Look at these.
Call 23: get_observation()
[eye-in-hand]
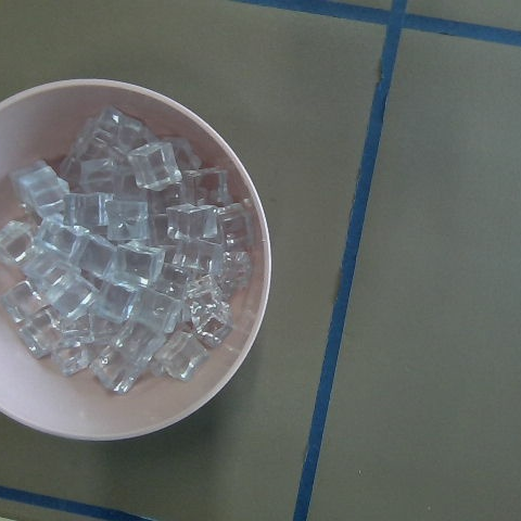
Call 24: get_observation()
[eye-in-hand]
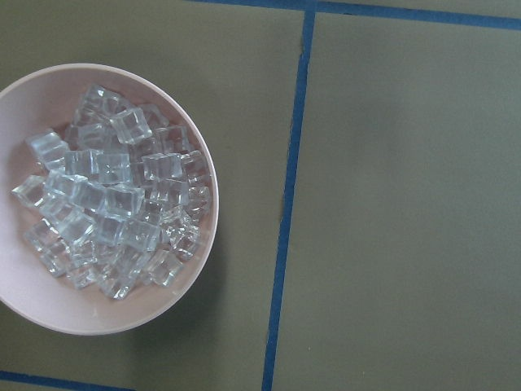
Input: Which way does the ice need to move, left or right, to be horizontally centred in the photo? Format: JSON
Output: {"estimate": "right"}
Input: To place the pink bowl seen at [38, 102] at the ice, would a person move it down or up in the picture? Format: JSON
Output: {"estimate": "down"}
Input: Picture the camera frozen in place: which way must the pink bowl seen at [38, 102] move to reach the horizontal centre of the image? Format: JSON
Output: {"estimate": "right"}
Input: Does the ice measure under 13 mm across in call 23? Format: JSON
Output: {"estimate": false}
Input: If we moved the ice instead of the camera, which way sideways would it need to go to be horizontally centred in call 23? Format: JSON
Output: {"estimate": "right"}
